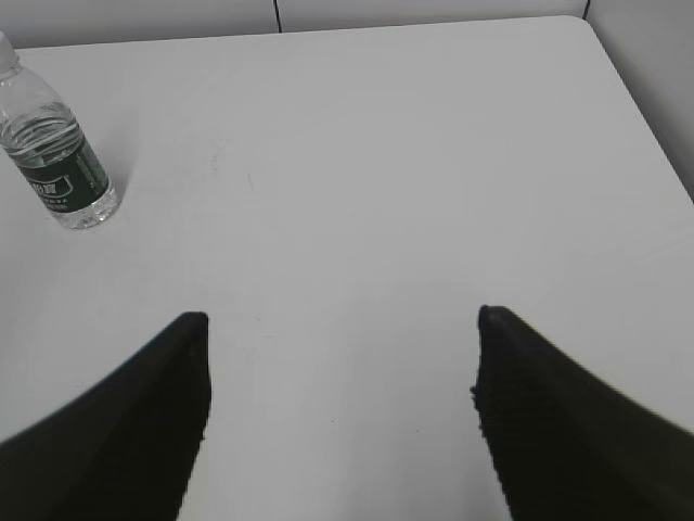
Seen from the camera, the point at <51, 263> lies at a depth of 46.0 cm.
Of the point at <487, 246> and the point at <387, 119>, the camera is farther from the point at <387, 119>.
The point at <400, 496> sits 32.7 cm from the camera.
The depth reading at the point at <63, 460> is 6.8 cm.
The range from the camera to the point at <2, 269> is 45.9 cm.
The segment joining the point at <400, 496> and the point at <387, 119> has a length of 36.8 cm.
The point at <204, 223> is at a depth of 48.2 cm.
